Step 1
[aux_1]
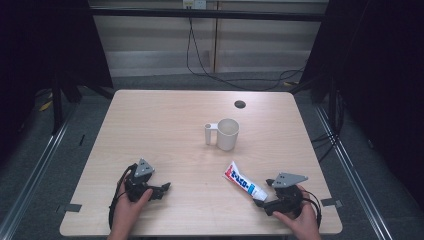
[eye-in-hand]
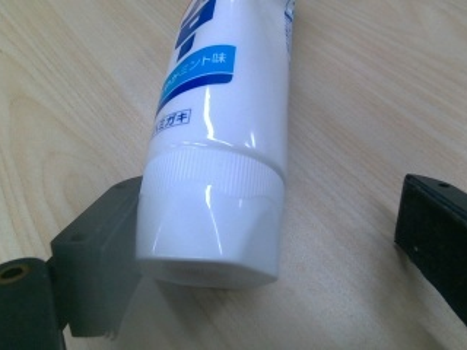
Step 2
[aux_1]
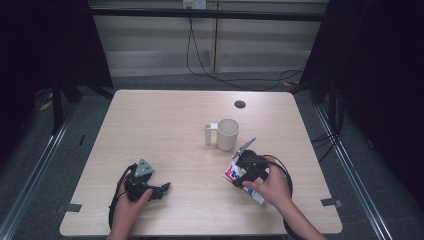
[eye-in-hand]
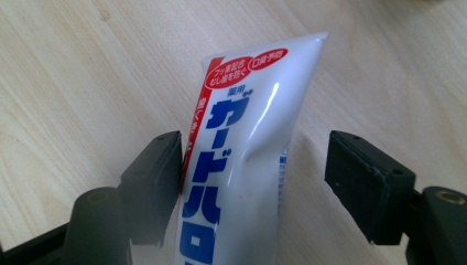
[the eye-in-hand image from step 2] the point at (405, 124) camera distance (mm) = 122
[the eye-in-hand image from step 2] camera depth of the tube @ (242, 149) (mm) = 79
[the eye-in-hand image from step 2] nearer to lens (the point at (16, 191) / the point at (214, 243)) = point at (214, 243)
